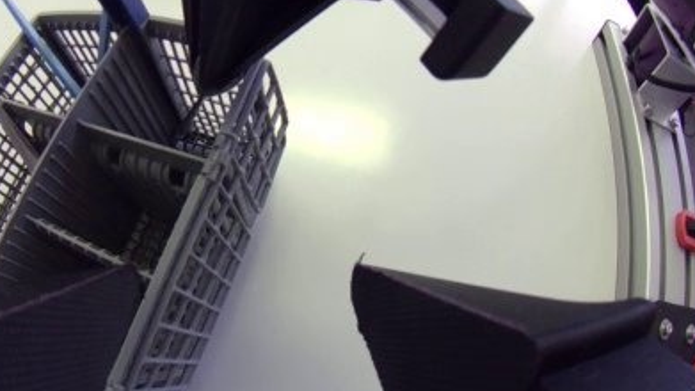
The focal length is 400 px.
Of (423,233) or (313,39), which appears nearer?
(423,233)

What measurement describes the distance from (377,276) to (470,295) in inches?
1.17

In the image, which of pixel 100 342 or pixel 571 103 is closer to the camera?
pixel 100 342

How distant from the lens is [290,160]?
0.905 feet

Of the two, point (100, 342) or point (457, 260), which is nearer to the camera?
point (100, 342)

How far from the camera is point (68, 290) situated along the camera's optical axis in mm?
62

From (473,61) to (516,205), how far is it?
9.11 inches

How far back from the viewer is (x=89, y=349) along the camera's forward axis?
71 millimetres

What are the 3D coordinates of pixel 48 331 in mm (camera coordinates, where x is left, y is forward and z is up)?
(51, 54, -26)

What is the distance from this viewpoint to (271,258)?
24.9cm

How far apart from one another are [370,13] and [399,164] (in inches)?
5.97

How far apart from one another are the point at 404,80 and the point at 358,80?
38mm

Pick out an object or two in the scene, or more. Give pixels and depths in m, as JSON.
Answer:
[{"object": "basket", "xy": [207, 183], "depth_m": 0.151}]

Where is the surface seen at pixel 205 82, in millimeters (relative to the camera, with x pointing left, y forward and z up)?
(55, 146, 45)

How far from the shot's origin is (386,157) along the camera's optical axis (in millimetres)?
285

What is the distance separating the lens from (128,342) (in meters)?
0.111

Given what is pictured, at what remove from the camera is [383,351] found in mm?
96

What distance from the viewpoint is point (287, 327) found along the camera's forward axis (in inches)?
9.24
